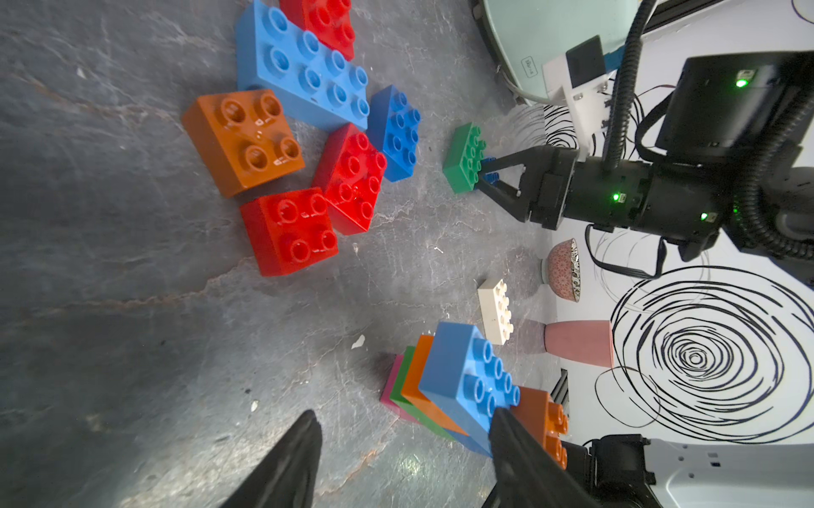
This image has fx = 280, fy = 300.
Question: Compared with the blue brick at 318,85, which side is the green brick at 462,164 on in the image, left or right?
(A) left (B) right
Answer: (B) right

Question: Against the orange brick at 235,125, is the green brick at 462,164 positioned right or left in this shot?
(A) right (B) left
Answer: (A) right

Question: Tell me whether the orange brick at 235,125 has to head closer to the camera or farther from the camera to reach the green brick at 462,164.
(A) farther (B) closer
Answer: (A) farther

